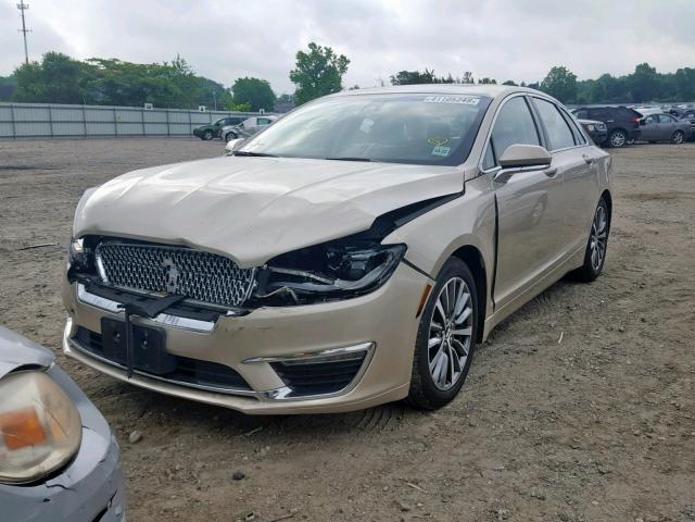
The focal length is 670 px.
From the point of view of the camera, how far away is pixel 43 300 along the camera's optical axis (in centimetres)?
507

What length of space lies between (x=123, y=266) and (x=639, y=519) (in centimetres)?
240

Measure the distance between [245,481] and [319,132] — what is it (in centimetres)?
240

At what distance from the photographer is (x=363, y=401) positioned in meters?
2.88

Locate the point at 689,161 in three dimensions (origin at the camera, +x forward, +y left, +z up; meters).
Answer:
(20.02, -10.20, 2.97)

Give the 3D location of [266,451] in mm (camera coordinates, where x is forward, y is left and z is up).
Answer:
(2934, 354, -834)

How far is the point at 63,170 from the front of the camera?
16469mm

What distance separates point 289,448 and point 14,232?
618 cm

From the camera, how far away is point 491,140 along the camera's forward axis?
13.0ft

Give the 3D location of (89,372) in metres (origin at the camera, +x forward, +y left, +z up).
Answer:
(3.77, 1.45, -0.63)

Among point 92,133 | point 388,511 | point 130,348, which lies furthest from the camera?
point 92,133

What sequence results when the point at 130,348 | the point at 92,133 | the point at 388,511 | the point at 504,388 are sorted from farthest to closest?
the point at 92,133
the point at 504,388
the point at 130,348
the point at 388,511

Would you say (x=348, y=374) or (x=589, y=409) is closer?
(x=348, y=374)

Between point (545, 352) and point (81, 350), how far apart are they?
2696 mm

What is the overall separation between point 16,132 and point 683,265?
134 feet

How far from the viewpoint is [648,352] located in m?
4.18

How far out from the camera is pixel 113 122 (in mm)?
45875

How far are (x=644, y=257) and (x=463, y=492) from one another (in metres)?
5.11

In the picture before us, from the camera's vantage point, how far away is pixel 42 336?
4320mm

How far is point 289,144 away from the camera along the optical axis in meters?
4.36

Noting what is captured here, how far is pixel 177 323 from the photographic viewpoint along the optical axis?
2826 millimetres

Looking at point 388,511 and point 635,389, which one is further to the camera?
point 635,389

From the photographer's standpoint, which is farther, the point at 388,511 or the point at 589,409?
the point at 589,409
